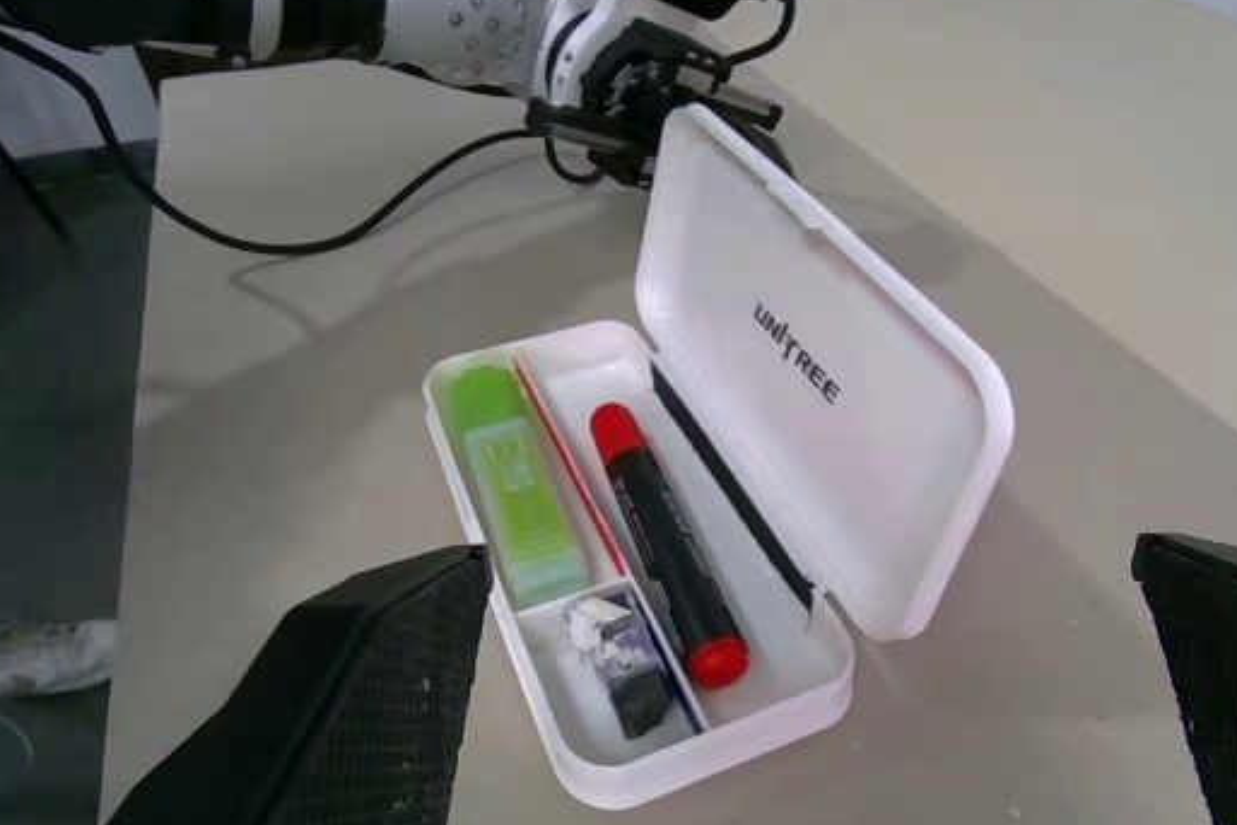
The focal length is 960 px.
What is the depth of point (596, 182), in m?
0.491
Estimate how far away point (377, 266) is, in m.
0.433
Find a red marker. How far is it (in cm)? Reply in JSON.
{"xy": [714, 650], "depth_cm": 25.9}
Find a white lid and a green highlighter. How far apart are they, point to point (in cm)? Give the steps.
White lid: at (859, 418), depth ≈ 26.2 cm
Green highlighter: at (538, 553), depth ≈ 28.7 cm
Gap in the image plane ≈ 10.1 cm
Depth gap = 28.7 − 26.2 = 2.5 cm
Straight-line distance = √(gap in the image plane² + depth gap²) = √(10.1² + 2.5²) = 10.4 cm
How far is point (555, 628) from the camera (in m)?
0.278
